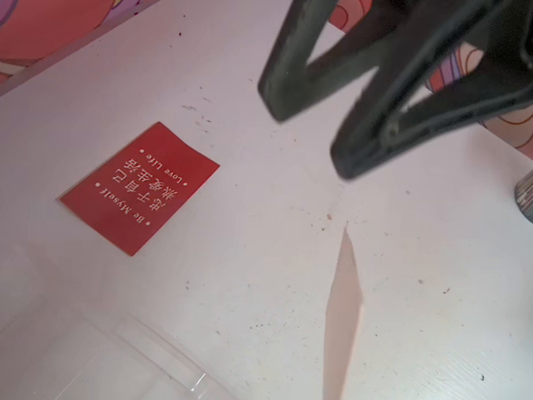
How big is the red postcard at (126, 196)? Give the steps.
True size ~ 14.2 cm
Edge pixels: (94, 229), (181, 140)
Apparent size = sqrt((181 - 94)**2 + (229 - 140)**2) = 124 px
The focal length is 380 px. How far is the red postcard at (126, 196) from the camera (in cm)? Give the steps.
Distance = focal length * true size / apparent size = 380 * 14.2 / 124 = 43.5 cm
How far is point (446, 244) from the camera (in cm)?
50.9
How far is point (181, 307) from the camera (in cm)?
38.6
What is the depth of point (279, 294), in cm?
42.0
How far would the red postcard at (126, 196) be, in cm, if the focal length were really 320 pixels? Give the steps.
Distance = focal length * true size / apparent size = 320 * 14.2 / 124 = 36.6 cm
